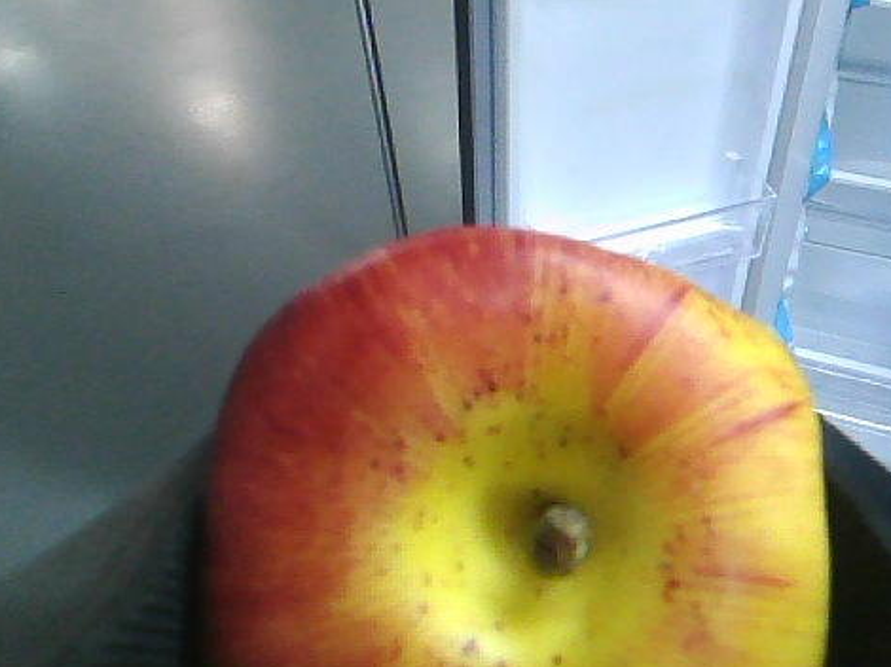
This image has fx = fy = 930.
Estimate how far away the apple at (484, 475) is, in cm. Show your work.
Physical span ≈ 6.0 cm
Endpoints: (211, 475), (821, 475)
Span in the image = 821 - 211 = 610 px
Distance from the camera = focal length · physical span / span in the image = 930 · 6.0 / 610 = 9.1 cm
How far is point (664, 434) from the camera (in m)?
0.09
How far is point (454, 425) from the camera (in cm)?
8.8
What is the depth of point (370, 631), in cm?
6.8
